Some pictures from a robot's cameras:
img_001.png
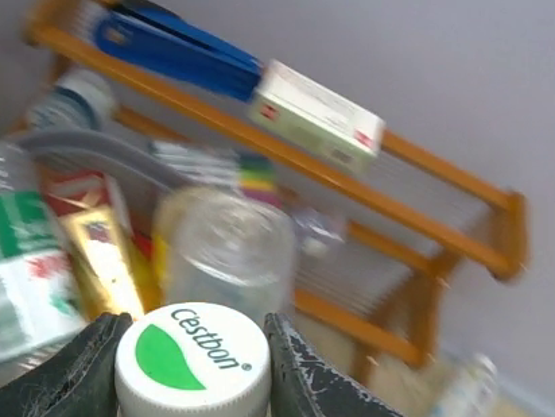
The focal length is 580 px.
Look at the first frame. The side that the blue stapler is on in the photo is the left.
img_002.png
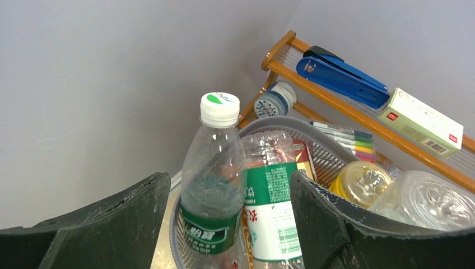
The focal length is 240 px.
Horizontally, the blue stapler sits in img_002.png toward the right.
